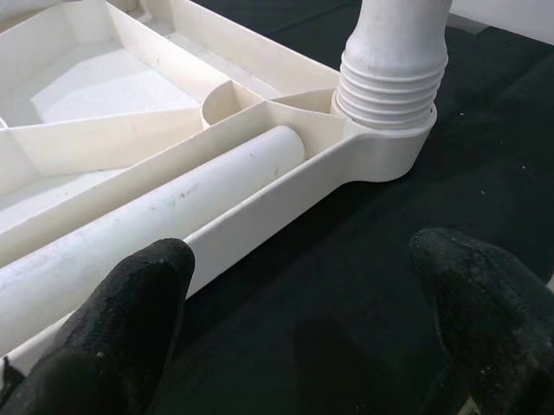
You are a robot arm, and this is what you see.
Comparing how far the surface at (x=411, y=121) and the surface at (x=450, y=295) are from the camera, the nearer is the surface at (x=450, y=295).
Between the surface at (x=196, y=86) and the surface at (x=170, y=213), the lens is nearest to the surface at (x=170, y=213).
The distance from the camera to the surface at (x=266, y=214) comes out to 5.7 in.
